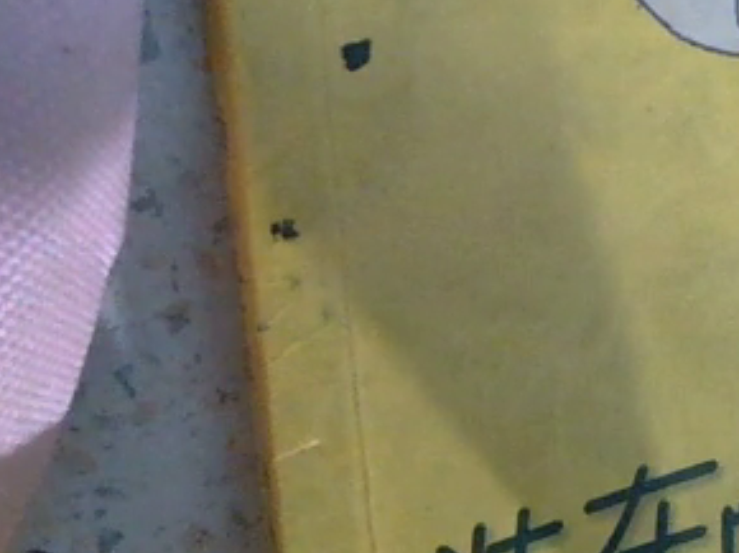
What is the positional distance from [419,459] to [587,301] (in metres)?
0.02

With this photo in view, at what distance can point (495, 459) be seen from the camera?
8.7cm

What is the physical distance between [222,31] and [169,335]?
27mm

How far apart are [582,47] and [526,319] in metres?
0.03

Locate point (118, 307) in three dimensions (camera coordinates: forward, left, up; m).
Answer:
(0.089, 0.022, -0.003)

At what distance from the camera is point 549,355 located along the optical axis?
0.09m

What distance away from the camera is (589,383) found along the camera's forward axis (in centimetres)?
8.8

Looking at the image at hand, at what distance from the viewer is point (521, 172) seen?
0.09 m

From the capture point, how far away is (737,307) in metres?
0.09

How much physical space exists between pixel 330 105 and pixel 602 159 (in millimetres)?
25

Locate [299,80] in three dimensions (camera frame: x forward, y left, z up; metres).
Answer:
(0.083, 0.006, 0.016)

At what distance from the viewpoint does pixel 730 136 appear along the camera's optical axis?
9.0 centimetres

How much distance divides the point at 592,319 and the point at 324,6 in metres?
0.04

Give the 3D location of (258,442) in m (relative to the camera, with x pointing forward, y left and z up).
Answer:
(0.089, 0.010, -0.015)

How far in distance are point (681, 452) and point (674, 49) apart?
0.04 metres

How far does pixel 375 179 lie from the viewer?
84 millimetres

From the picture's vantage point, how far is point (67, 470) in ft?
0.29

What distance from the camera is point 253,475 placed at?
0.09 meters
